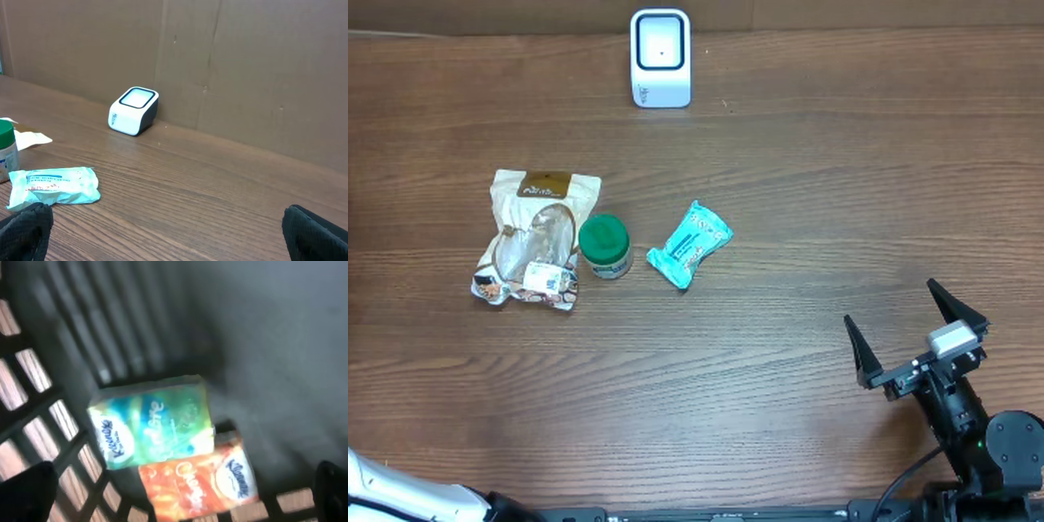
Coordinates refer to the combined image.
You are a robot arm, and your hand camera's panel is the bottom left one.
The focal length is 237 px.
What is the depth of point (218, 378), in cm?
15.9
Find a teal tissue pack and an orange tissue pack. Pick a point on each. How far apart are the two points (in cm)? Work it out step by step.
Teal tissue pack: at (151, 429), depth ~ 14.4 cm
Orange tissue pack: at (197, 482), depth ~ 15.6 cm
Gap across the image ~ 4.8 cm
Depth gap = 15.6 - 14.4 = 1.2 cm
Straight-line distance = sqrt(gap across the image**2 + depth gap**2) = sqrt(4.8**2 + 1.2**2) = 4.9 cm
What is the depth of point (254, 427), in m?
0.17
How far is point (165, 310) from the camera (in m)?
0.14
